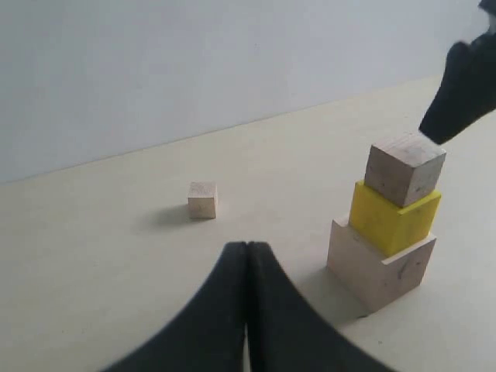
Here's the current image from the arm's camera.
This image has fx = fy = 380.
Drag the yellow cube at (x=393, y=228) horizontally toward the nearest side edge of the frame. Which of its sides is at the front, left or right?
right
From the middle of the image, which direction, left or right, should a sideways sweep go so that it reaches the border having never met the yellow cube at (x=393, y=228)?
left
